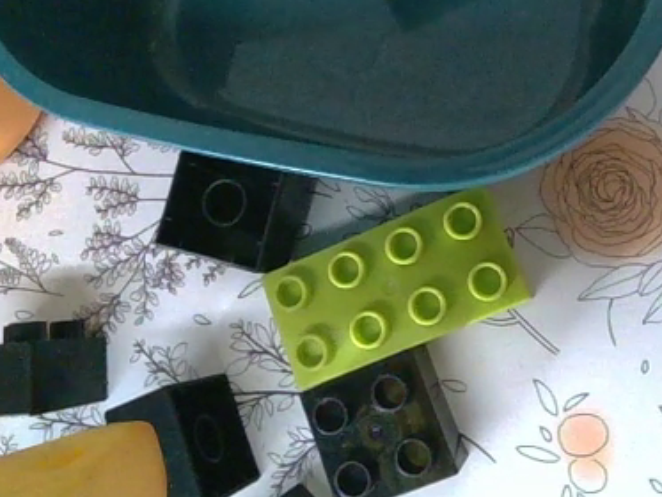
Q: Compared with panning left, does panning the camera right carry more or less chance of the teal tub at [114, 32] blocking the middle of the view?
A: less
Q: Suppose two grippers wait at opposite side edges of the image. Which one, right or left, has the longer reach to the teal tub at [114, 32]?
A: right
